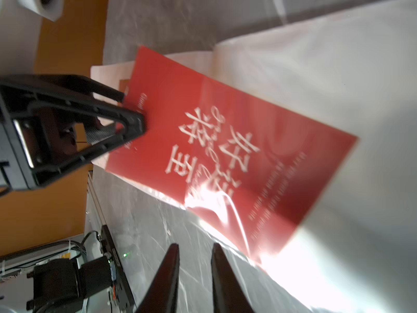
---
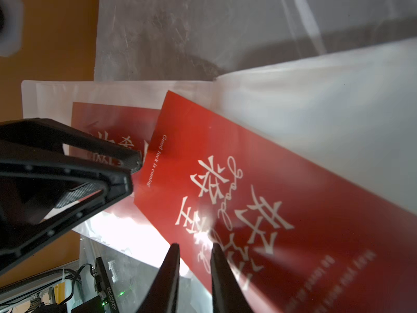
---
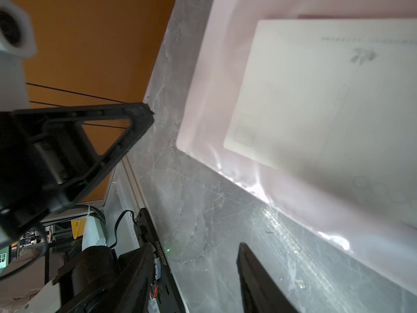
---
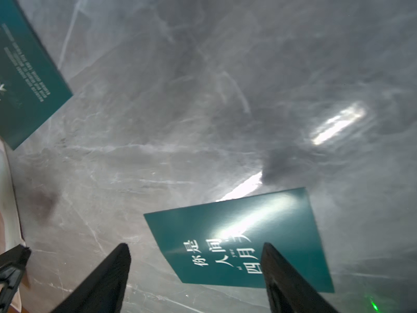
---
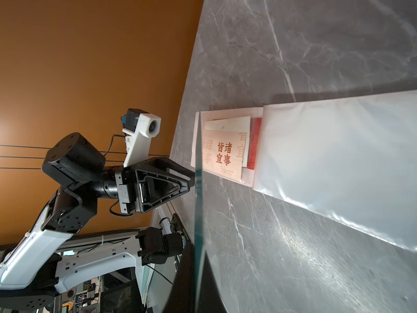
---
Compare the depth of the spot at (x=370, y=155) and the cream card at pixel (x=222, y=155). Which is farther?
the cream card at pixel (x=222, y=155)

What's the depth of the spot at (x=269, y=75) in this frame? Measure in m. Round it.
0.35m

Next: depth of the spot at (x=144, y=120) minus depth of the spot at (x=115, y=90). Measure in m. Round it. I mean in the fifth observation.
-0.31m

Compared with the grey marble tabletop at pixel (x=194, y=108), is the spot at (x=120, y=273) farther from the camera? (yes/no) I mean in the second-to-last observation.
no

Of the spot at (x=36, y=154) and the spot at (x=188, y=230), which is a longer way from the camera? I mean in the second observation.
the spot at (x=188, y=230)

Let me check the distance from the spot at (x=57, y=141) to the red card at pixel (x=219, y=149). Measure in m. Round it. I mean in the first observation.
0.12m

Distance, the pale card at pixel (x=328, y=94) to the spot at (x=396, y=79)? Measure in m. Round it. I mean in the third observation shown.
0.03m

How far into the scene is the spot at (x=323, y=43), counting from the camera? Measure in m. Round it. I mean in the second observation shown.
0.09m

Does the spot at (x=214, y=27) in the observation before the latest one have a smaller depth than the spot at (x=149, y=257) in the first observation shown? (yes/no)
yes

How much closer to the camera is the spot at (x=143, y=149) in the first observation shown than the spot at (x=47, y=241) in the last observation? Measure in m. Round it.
0.17m

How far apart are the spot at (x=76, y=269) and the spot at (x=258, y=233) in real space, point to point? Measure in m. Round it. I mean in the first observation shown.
0.41m

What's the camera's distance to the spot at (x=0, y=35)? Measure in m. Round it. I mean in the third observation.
0.10m

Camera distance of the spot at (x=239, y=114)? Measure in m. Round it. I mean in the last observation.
0.40m

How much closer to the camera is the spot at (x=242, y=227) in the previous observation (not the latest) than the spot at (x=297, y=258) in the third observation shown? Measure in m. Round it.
0.03m

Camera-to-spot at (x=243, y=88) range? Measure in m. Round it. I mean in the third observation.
0.14m

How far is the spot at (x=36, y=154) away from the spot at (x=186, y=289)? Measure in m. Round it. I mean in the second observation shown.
0.17m

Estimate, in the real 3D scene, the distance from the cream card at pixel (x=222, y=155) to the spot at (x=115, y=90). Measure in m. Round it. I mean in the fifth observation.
0.44m

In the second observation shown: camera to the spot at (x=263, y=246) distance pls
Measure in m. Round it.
0.09m

